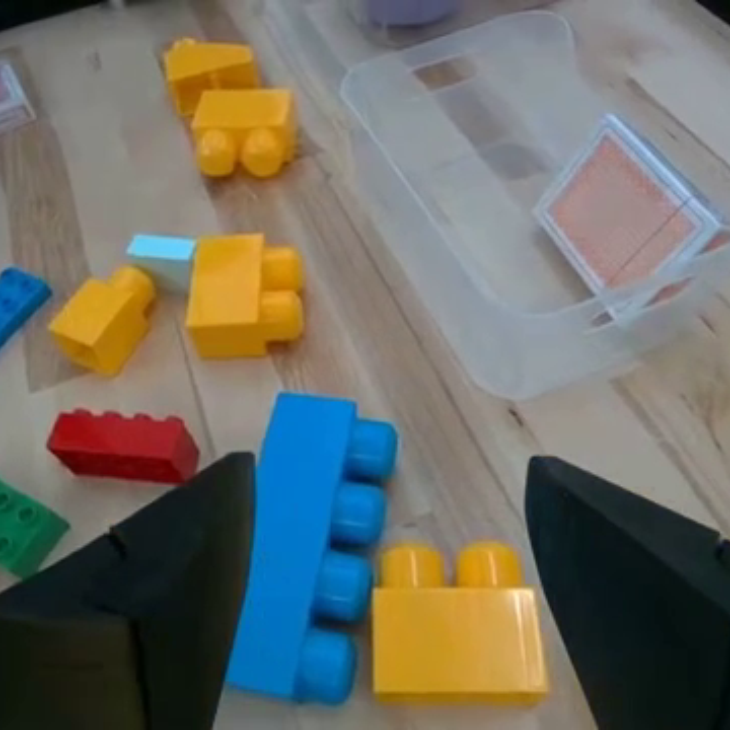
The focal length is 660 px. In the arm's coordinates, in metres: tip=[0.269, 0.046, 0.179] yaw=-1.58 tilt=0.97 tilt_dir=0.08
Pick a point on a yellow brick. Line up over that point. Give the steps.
Yellow brick: at (449, 629)
Spot straight below the gripper: (409, 669)
Gap right in the image ≈ 0.016 m
Gap up in the image ≈ 0.014 m
Image right, in the arm's axes = (cos(yaw), sin(yaw)) = (cos(-1.58), sin(-1.58)) = (-0.009, -1.000)
Image up, in the arm's axes = (-sin(yaw), cos(yaw)) = (1.000, -0.009)
Move = gap right * image right + gap up * image up = 0.016 * (-0.009, -1.000) + 0.014 * (1.000, -0.009) = (0.014, -0.016) m
Goal = tip + move = (0.269, 0.046) + (0.014, -0.016) = (0.283, 0.030) m
Distance to move = sqrt(0.014^2 + (-0.016)^2) = 0.021 m
Already lined up (within 0.02 m)? 0.021 >= 0.02, so no
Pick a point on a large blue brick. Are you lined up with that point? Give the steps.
Large blue brick: at (305, 538)
Spot straight below the gripper: (409, 669)
Gap right in the image ≈ -0.040 m
Gap up in the image ≈ 0.052 m
Image right, in the arm's axes = (cos(yaw), sin(yaw)) = (cos(-1.58), sin(-1.58)) = (-0.009, -1.000)
Image up, in the arm's axes = (-sin(yaw), cos(yaw)) = (1.000, -0.009)
Move = gap right * image right + gap up * image up = -0.040 * (-0.009, -1.000) + 0.052 * (1.000, -0.009) = (0.052, 0.040) m
Goal = tip + move = (0.269, 0.046) + (0.052, 0.040) = (0.321, 0.086) m
Distance to move = sqrt(0.052^2 + 0.040^2) = 0.066 m
Lined up (within 0.02 m)? 0.066 >= 0.02, so no
